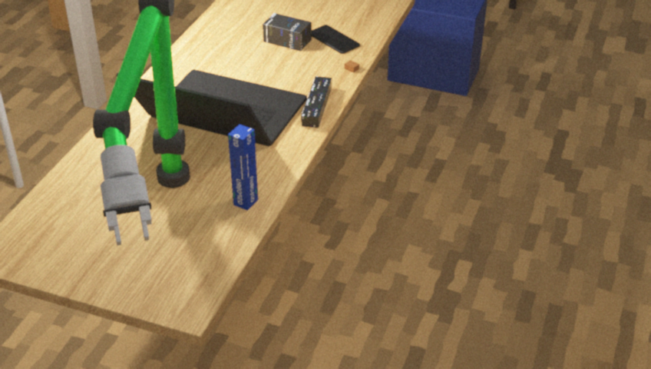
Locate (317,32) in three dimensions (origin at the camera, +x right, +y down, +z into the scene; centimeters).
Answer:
(-2.4, -45.7, 286.3)

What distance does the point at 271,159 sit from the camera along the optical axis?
93.82 inches

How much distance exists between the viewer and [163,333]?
76.97 inches

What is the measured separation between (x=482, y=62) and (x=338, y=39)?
142.4cm

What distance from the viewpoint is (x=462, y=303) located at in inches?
117.28

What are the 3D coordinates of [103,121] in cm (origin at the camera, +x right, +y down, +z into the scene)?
(-46.7, -13.1, 199.3)

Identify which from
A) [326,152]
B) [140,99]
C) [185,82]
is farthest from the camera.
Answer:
[326,152]

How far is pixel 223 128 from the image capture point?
2423 mm

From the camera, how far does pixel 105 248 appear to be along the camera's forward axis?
212.5cm

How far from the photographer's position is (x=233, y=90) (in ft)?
8.555

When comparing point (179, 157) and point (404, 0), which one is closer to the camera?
point (179, 157)

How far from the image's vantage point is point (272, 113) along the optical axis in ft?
8.271

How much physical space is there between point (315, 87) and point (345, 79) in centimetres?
13.0

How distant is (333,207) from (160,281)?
4.456 feet

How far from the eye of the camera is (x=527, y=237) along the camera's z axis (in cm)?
321.9

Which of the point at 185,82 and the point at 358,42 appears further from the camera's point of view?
the point at 358,42

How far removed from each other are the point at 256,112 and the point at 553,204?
4.331 feet

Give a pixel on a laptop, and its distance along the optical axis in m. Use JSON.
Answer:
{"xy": [226, 111], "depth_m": 2.298}
